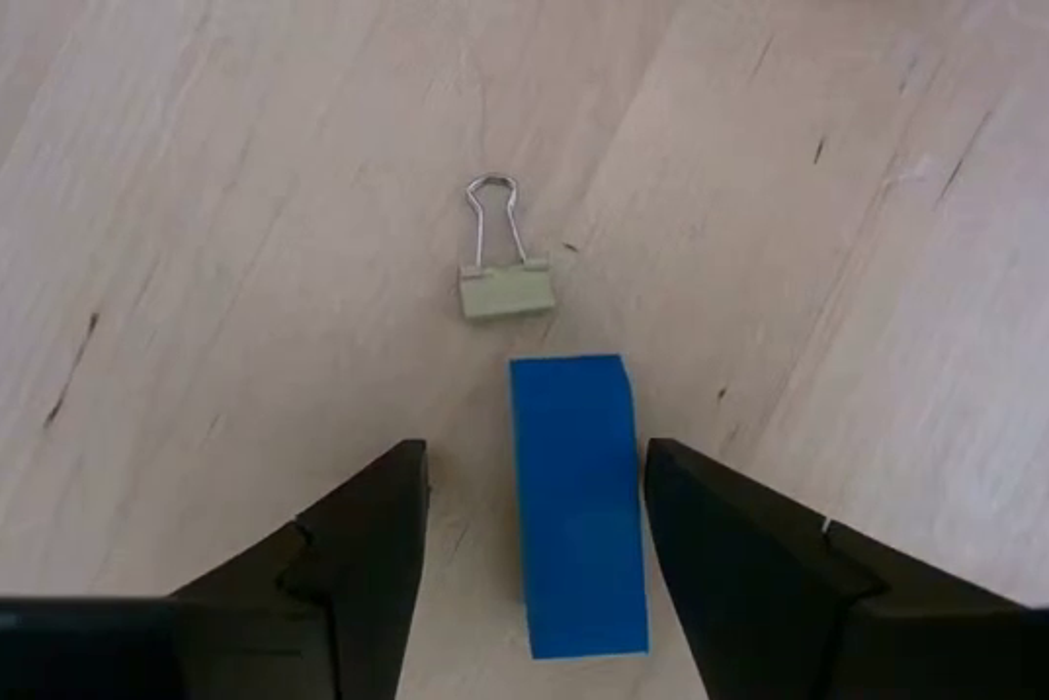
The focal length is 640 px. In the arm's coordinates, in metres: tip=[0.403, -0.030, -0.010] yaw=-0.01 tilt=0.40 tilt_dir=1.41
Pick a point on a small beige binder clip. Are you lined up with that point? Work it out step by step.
Small beige binder clip: pixel (506, 292)
Spot straight below the gripper: (521, 469)
Offset right in the image: about -0.003 m
Offset up in the image: about 0.030 m
Image right, in the arm's axes = (cos(yaw), sin(yaw)) = (cos(-0.01), sin(-0.01)) = (1.000, -0.010)
Image up, in the arm's axes = (-sin(yaw), cos(yaw)) = (0.010, 1.000)
Move = offset right * image right + offset up * image up = -0.003 * (1.000, -0.010) + 0.030 * (0.010, 1.000) = (-0.003, 0.030) m
Goal = tip + move = (0.403, -0.030) + (-0.003, 0.030) = (0.400, 0.000) m
Length of the move = sqrt((-0.003)^2 + 0.030^2) = 0.030 m
Lined up (within 0.02 m)? 0.030 >= 0.02, so no
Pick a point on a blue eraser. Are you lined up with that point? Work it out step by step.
Blue eraser: pixel (577, 456)
Spot straight below the gripper: (521, 469)
Offset right in the image: about 0.007 m
Offset up in the image: about 0.003 m
Image right, in the arm's axes = (cos(yaw), sin(yaw)) = (cos(-0.01), sin(-0.01)) = (1.000, -0.010)
Image up, in the arm's axes = (-sin(yaw), cos(yaw)) = (0.010, 1.000)
Move = offset right * image right + offset up * image up = 0.007 * (1.000, -0.010) + 0.003 * (0.010, 1.000) = (0.007, 0.003) m
Goal = tip + move = (0.403, -0.030) + (0.007, 0.003) = (0.410, -0.027) m
Length of the move = sqrt(0.007^2 + 0.003^2) = 0.008 m
Lined up (within 0.02 m)? 0.008 < 0.02, so yes
